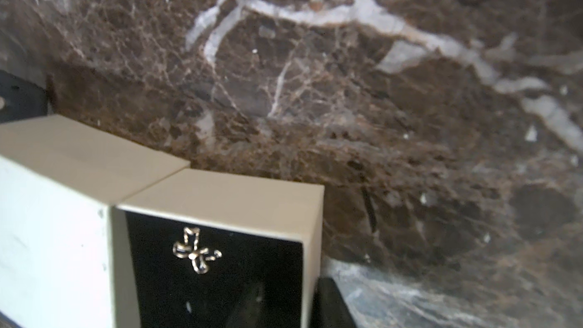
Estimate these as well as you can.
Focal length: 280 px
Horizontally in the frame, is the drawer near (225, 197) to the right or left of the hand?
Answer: left
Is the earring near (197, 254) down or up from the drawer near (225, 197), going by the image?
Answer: down
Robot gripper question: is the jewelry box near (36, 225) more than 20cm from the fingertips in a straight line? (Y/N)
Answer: N
